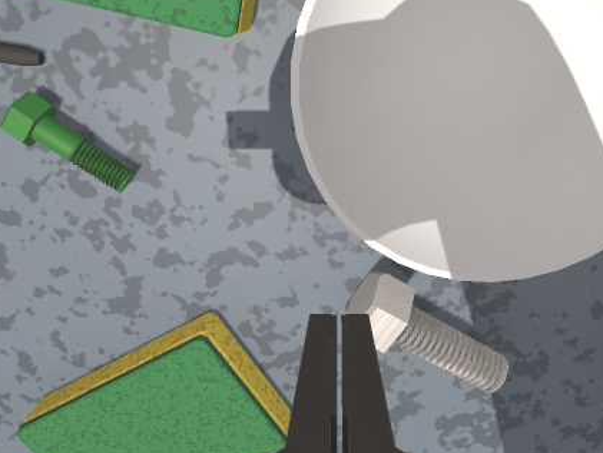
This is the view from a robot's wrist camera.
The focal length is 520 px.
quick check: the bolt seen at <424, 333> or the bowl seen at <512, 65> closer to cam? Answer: bowl
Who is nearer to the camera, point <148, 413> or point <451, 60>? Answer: point <451, 60>
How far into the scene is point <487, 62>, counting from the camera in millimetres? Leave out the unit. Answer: 200
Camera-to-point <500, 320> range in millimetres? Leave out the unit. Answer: 252
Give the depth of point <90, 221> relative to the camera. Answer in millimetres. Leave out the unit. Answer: 246
